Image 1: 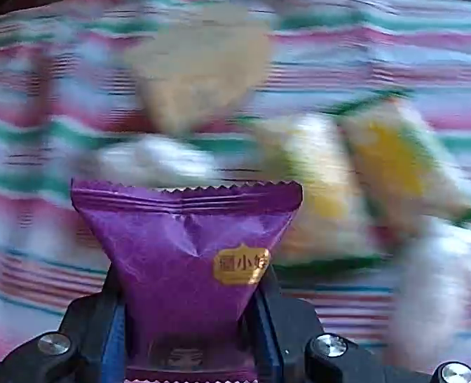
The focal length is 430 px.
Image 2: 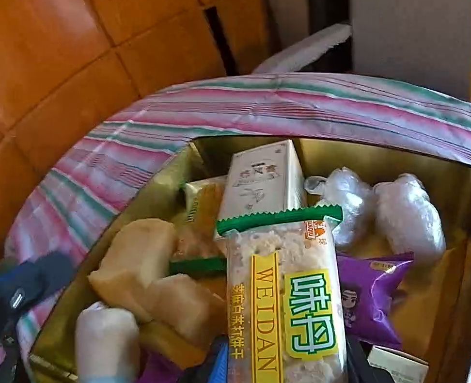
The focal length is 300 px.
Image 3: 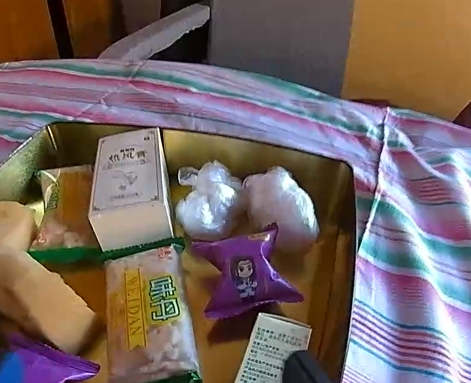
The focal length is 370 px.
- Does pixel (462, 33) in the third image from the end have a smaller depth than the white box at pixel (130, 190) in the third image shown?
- no
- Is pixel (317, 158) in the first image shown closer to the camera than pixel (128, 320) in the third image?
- no
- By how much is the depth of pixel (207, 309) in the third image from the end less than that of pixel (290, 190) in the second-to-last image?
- 98 mm
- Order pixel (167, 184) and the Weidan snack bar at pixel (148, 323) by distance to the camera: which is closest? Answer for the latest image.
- the Weidan snack bar at pixel (148, 323)
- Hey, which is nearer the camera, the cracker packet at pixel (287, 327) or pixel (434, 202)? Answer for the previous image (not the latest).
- the cracker packet at pixel (287, 327)
